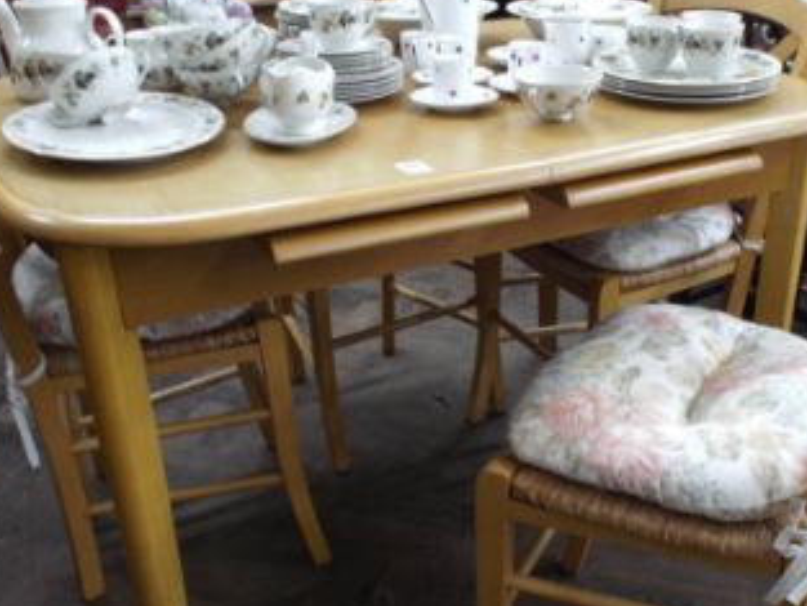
Depth of the saucer at pixel <274, 132> from the viewer?
1. 0.43 meters 2. 0.81 meters 3. 1.54 meters
3. 1.54 meters
What depth does the camera see the white teapot at pixel <45, 32> at?
1. 1.62 meters 2. 0.96 meters
1. 1.62 meters
From the camera, how far is the dinner plate at pixel <119, 132>?
1. 1.00 meters 2. 1.52 meters 3. 0.65 meters
2. 1.52 meters
How far are the saucer at pixel <274, 132> and the white teapot at pixel <45, 32> from each other?
1. 0.35 meters 2. 0.60 meters 3. 1.02 meters
1. 0.35 meters
Give me the range from the camera to the floral seat cushion at pixel <684, 413>.
1. 0.82 meters 2. 1.60 meters
2. 1.60 meters
Checking: how far is the surface at <617, 416> from my camera right now?
1. 1.55 meters 2. 1.09 meters
1. 1.55 meters
The surface at <707, 468> is less than 0.6 meters from camera, true?
1. Yes 2. No
2. No
